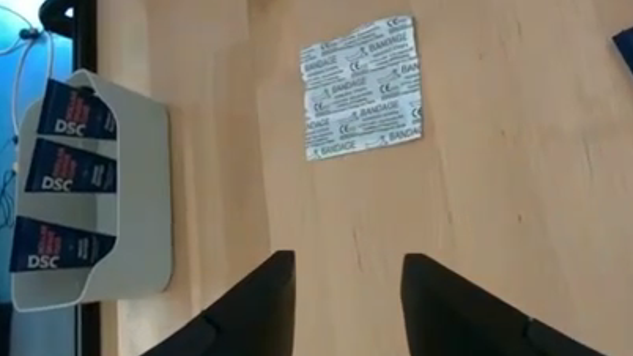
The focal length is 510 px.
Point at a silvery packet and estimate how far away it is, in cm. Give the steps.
Position in the image: (361, 85)
Edge pixels: (353, 32), (367, 148)
Size in the image = sqrt((367 - 353)^2 + (148 - 32)^2) = 117 px
Actual size: about 8.2 cm
Depth = focal length * actual size / size in the image = 510 * 8.2 / 117 = 35.7 cm
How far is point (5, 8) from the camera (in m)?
3.12
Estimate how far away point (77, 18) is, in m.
0.59
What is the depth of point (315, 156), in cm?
35.8
